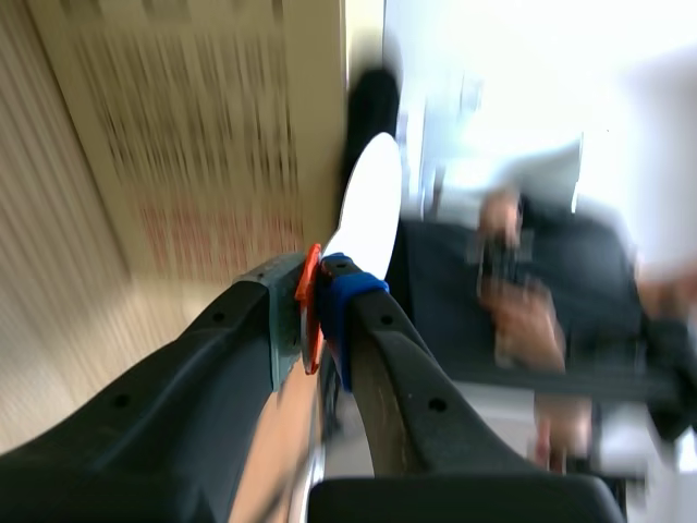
The point at (159, 368) sits 6.7 centimeters from the camera.
The point at (239, 34) sits 11.8 centimeters from the camera.
The point at (257, 500) sits 41.6 centimeters from the camera.
The point at (217, 341) sits 7.5 centimeters from the camera.
The point at (573, 105) sits 246.5 centimeters from the camera.
The point at (305, 195) sits 14.3 centimeters from the camera.
Relative to the camera, the point at (46, 259) sits at a depth of 14.7 centimeters.
A straight line from the point at (239, 34) to the point at (573, 105) would be 281.4 centimeters long.
